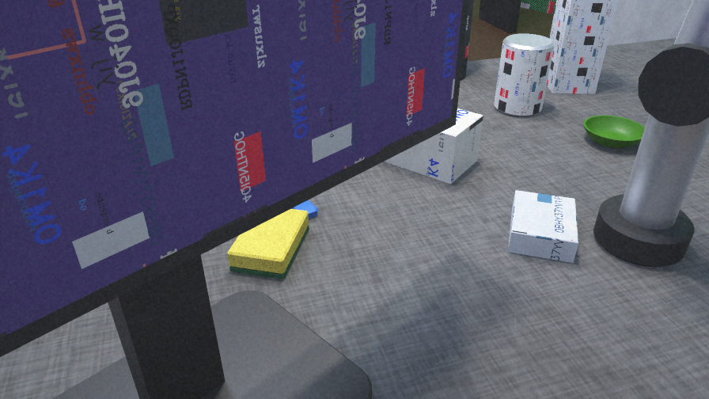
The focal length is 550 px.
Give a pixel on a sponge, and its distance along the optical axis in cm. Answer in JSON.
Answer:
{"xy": [270, 245], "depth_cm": 53.6}

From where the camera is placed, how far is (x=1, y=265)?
0.834ft

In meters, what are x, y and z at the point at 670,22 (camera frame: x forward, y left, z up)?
(1.872, -1.078, 0.603)

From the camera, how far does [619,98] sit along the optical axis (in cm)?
91.1

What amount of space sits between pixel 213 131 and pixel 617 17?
1843mm

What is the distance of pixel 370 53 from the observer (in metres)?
0.379

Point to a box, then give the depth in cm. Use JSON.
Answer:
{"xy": [544, 226], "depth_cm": 55.9}

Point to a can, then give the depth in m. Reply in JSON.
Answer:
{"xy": [523, 74], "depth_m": 0.810}

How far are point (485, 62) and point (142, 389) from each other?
2.915 feet

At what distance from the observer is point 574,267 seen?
0.545 m

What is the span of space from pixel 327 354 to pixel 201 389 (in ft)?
0.326

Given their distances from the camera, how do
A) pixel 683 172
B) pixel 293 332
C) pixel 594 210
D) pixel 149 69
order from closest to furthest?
pixel 149 69, pixel 293 332, pixel 683 172, pixel 594 210

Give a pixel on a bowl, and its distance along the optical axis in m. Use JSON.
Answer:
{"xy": [613, 131], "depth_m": 0.794}

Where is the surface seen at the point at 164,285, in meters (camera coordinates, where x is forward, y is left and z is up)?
(0.340, 0.118, -0.053)

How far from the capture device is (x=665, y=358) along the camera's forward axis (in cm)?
44.8

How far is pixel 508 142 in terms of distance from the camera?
30.61 inches

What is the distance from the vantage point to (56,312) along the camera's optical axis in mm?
284

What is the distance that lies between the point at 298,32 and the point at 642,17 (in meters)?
1.867

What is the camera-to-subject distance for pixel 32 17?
0.225 meters

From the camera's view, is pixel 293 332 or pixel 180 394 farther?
pixel 293 332

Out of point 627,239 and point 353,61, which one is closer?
point 353,61
